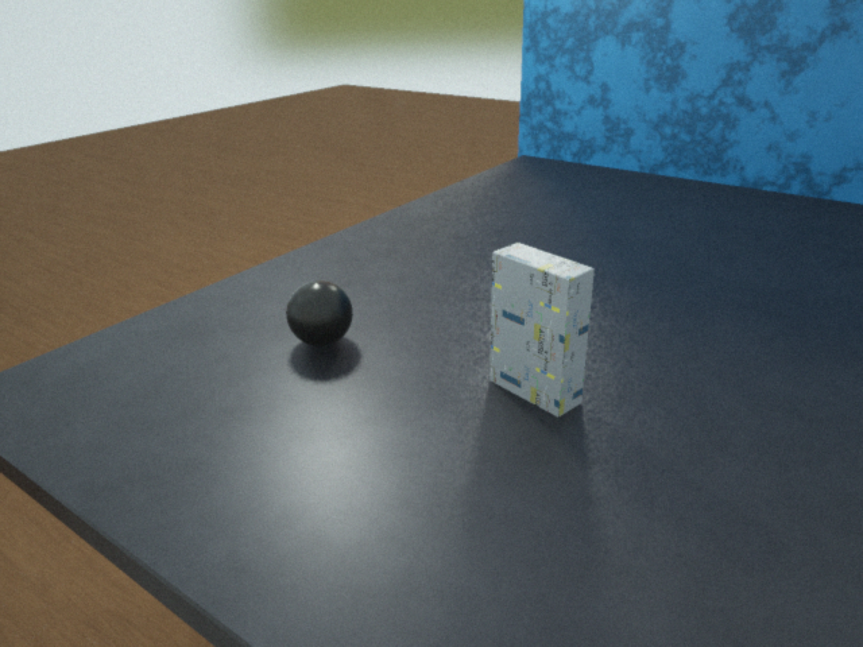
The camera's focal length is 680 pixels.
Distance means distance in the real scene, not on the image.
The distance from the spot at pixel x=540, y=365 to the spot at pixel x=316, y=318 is 22.3 cm.
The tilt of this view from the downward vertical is 62 deg.
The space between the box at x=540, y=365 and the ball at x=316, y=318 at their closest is 15.2 cm.
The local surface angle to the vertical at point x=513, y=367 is 0 deg.
